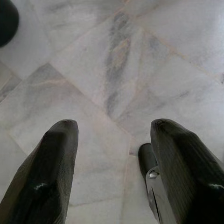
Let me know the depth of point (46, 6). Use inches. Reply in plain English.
Measured from the camera, point (46, 6) is 31.1 in away.
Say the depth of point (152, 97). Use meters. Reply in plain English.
In camera coordinates, point (152, 97) has a depth of 0.666 m.
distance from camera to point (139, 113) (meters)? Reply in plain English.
Point (139, 113) lies at roughly 0.667 m from the camera.
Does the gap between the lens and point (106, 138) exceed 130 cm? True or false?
false
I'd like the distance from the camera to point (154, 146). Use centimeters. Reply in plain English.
From the lens, point (154, 146) is about 10.0 cm away.
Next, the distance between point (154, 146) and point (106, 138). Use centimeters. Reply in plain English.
The estimated distance from point (106, 138) to point (154, 146) is 57.9 cm.
